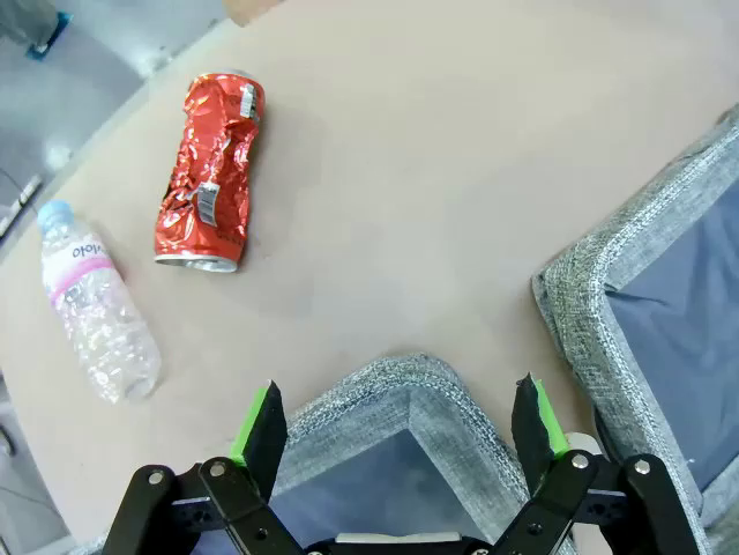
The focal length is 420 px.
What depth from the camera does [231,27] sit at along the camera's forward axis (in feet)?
0.957

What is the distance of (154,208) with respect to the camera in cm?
28.1

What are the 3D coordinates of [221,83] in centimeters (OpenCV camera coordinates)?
(-9.3, -12.4, 22.7)

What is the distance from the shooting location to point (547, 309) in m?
0.217

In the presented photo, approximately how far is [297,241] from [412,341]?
0.311 feet

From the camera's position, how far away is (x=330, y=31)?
0.900 feet

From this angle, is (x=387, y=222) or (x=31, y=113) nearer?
(x=387, y=222)

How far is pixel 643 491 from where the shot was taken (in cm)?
7.8

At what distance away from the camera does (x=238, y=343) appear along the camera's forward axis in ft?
0.847

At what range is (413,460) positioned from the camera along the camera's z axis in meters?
0.227

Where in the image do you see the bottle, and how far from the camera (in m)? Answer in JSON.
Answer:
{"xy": [98, 305], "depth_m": 0.236}

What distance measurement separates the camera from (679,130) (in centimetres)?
22.5

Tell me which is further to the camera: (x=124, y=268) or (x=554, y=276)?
(x=124, y=268)

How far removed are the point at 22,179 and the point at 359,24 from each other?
6.582 feet

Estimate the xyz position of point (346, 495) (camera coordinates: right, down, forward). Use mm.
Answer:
(-15, 127, 231)

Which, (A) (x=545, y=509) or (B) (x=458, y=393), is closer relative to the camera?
(A) (x=545, y=509)

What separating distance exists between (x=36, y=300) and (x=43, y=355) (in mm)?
52

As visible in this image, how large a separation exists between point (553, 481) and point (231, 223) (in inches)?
8.53
